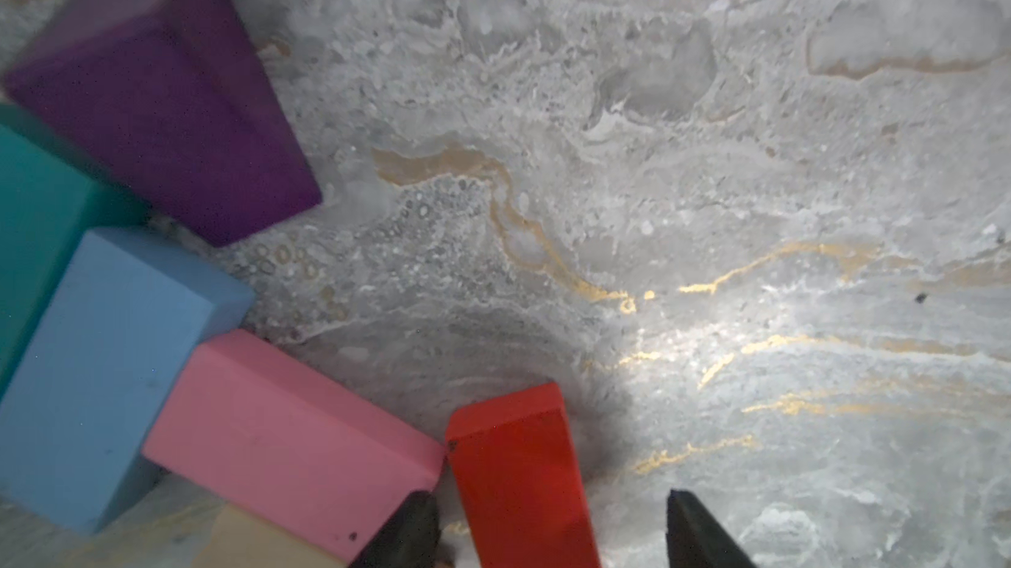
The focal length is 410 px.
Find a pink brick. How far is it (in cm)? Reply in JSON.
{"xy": [294, 445], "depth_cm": 9.5}
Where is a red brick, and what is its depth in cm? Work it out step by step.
Position in the image: (527, 521)
Endpoints: (471, 537), (587, 505)
Size in pixels = sqrt((587 - 471)^2 + (537 - 505)^2) = 120 px
Actual size ≈ 2.9 cm
Distance = focal length * actual size / size in pixels = 410 * 2.9 / 120 = 9.9 cm
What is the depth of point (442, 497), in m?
0.116
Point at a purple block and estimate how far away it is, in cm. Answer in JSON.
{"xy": [166, 90], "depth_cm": 7.4}
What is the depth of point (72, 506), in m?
0.092
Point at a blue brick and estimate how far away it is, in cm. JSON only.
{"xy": [103, 369], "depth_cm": 8.8}
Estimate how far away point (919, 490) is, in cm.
12.6
